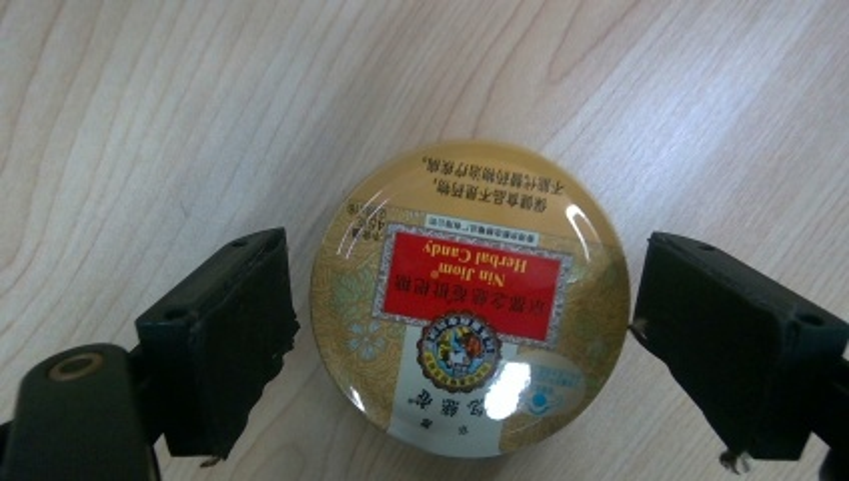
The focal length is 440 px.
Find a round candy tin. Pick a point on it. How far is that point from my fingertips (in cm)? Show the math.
Where the fingertips would meet: pixel (461, 269), depth ≈ 11.4 cm
Round candy tin: pixel (469, 275), depth ≈ 9.5 cm
Ahead = object depth - fingertip depth = 9.5 - 11.4 = -1.9 cm
Right of the fingertips ≈ 0.0 cm
Down from the fingertips ≈ 0.0 cm
Straight-line distance = √(ahead² + right² + down²) = √((-1.9)² + 0.0² + 0.0²) = 1.9 cm
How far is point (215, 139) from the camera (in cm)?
11.8
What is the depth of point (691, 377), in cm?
7.9
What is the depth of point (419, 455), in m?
0.120
